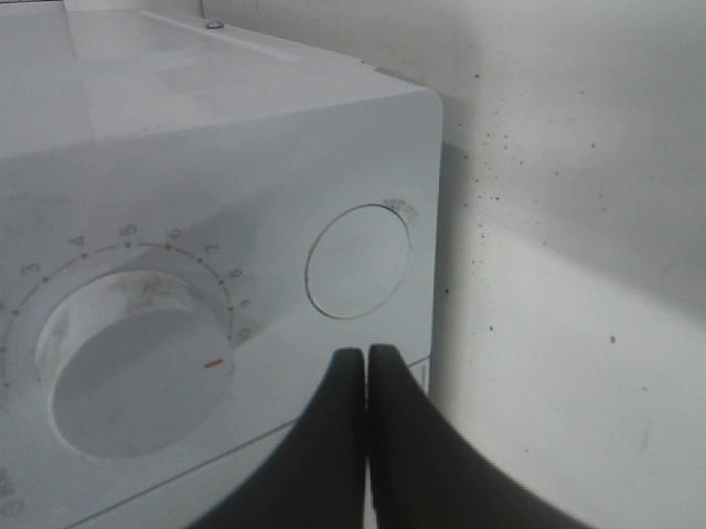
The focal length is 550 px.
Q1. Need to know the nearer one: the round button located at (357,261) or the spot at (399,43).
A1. round button located at (357,261)

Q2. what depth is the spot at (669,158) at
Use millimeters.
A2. 115

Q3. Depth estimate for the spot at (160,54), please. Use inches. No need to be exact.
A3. 8

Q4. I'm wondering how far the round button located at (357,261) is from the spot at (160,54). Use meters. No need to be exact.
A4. 0.11

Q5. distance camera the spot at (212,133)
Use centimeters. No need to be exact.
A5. 12

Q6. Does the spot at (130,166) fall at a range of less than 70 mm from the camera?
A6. Nope

